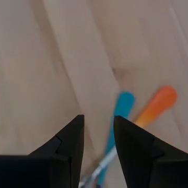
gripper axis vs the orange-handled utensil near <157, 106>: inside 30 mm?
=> no
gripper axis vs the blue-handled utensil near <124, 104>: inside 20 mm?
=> no
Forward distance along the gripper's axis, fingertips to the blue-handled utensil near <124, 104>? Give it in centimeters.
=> 7.0
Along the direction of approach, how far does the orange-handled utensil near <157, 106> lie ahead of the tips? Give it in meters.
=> 0.072
